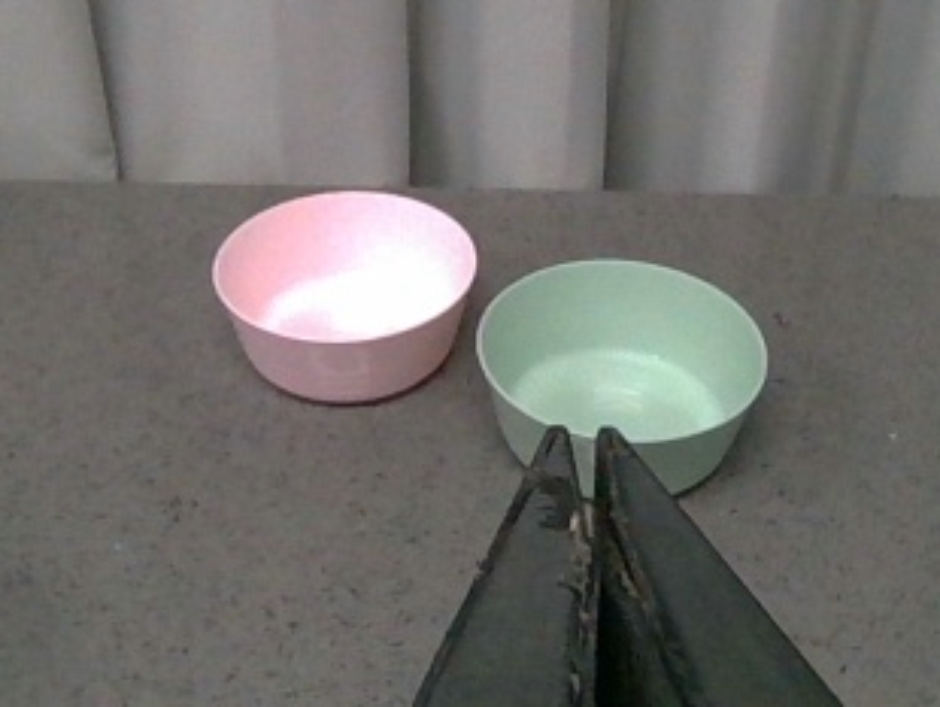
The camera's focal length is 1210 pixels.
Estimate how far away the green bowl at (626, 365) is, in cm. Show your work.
True size: about 11.8 cm
Edge pixels: (483, 376), (768, 376)
Size in pixels = 768 - 483 = 285 px
Depth = focal length * true size / size in pixels = 1210 * 11.8 / 285 = 50.1 cm
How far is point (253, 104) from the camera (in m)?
0.690
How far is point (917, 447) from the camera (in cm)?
51.6
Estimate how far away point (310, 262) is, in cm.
60.9
